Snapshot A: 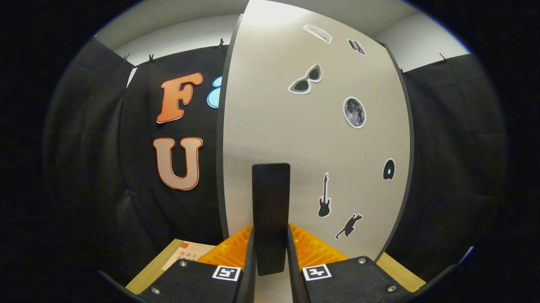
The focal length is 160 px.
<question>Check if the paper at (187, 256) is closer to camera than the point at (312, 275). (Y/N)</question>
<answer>N</answer>
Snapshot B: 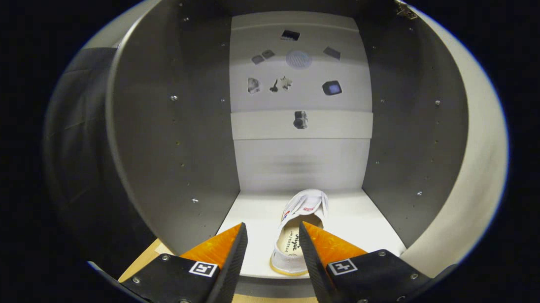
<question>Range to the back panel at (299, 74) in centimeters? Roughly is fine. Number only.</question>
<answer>34</answer>
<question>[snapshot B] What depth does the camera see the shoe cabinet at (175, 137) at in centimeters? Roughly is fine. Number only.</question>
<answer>18</answer>
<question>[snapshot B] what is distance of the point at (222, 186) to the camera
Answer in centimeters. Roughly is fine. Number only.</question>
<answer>31</answer>
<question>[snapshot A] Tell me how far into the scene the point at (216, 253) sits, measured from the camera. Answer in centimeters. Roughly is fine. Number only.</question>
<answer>9</answer>
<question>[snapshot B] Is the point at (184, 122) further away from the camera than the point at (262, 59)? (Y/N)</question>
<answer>N</answer>
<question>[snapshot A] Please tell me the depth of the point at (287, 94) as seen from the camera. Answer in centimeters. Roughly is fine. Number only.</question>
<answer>18</answer>
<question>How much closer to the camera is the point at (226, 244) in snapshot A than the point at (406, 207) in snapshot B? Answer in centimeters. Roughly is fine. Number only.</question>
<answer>9</answer>
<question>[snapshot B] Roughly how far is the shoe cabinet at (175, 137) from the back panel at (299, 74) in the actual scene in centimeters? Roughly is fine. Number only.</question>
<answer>31</answer>
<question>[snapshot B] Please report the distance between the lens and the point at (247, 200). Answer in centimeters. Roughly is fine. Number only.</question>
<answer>38</answer>
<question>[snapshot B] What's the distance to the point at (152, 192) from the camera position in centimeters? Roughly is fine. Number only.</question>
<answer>13</answer>
